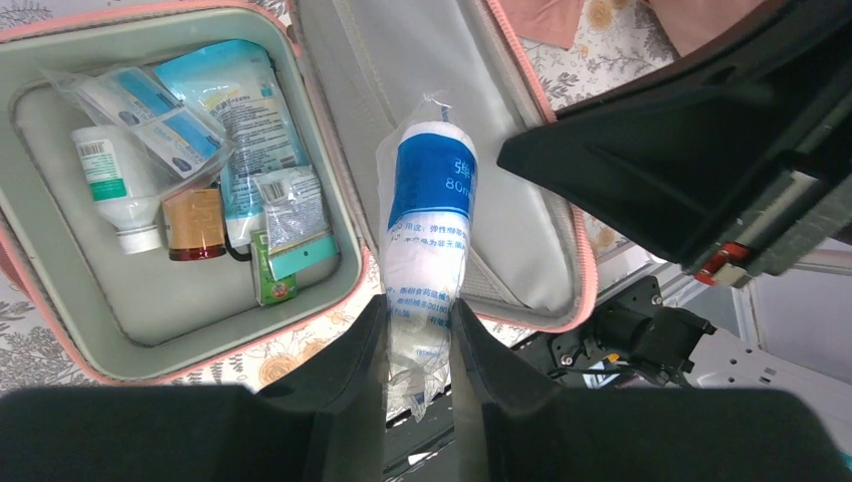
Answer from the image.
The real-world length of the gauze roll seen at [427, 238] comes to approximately 10 cm.
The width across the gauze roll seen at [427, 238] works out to 3 cm.
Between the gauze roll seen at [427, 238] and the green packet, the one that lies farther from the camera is the green packet.
